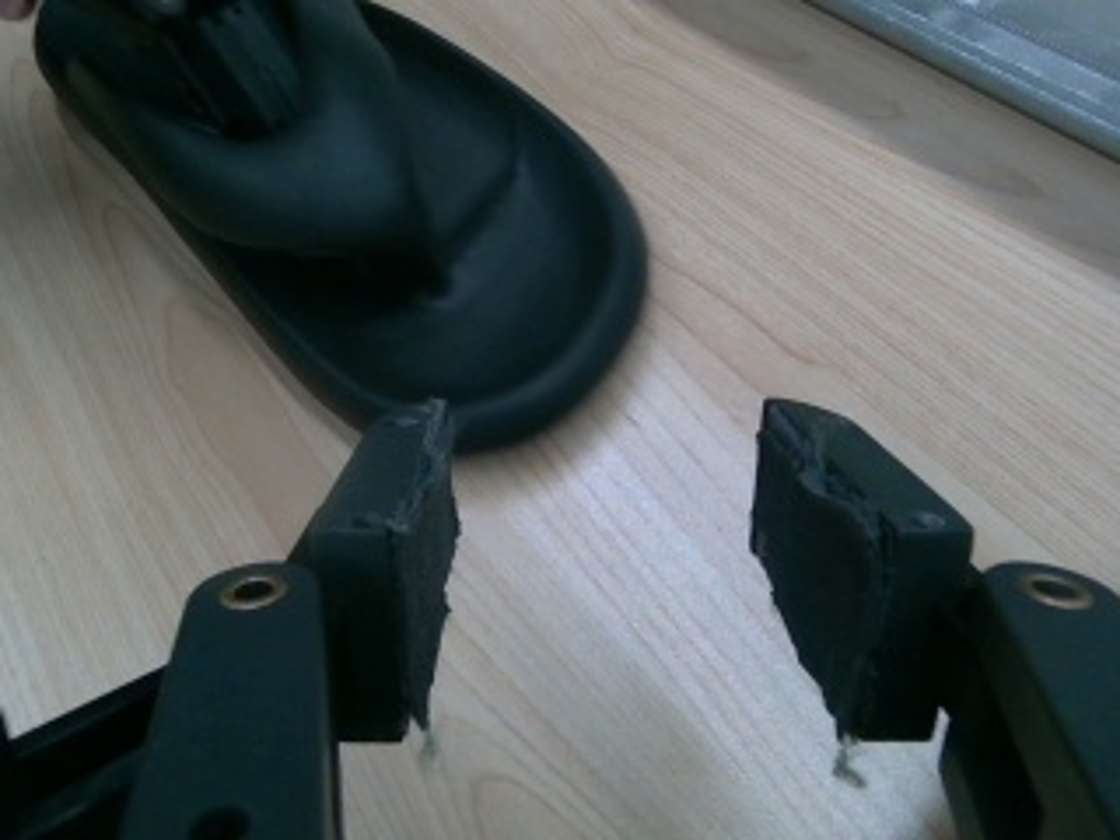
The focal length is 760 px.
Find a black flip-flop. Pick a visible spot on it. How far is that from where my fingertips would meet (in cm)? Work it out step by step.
Where the fingertips would meet: pixel (604, 477), depth ≈ 11.2 cm
Black flip-flop: pixel (400, 211), depth ≈ 18.9 cm
Forward = object depth − fingertip depth = 18.9 − 11.2 = 7.7 cm
Right of the fingertips ≈ -4.4 cm
Down from the fingertips ≈ -6.1 cm
Distance = √(forward² + right² + down²) = √(7.7² + (-4.4)² + (-6.1)²) = 10.8 cm
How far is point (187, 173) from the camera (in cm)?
18.3
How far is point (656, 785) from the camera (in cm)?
15.6
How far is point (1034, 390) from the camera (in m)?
0.19
